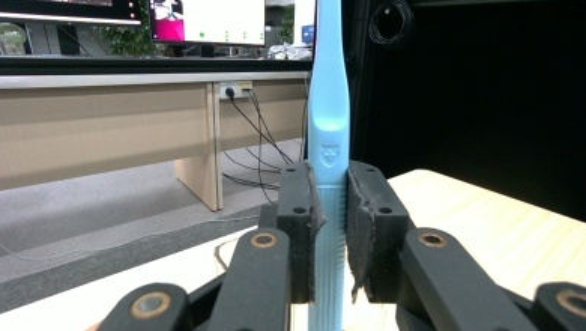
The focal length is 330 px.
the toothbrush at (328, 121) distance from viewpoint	95 millimetres
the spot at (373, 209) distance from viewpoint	77 millimetres
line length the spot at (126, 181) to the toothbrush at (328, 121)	2179 millimetres
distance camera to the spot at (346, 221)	106 millimetres
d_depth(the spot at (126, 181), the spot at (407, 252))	1946 millimetres
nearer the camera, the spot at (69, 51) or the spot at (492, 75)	the spot at (492, 75)
